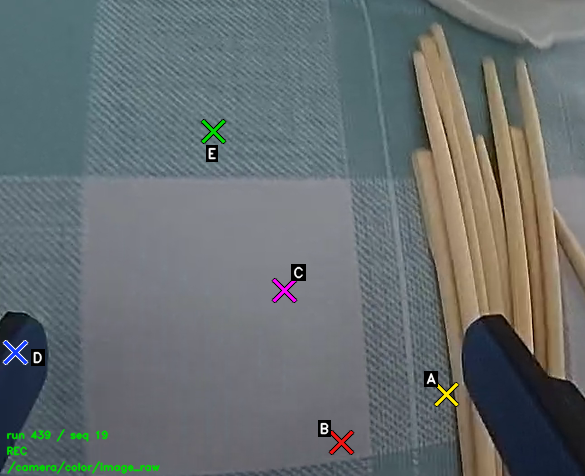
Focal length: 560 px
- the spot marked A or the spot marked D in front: The spot marked D.
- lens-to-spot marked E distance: 6 in.
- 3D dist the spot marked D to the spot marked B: 3 in.
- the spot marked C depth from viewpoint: 5 in.
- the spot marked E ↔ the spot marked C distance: 2 in.
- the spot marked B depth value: 5 in.
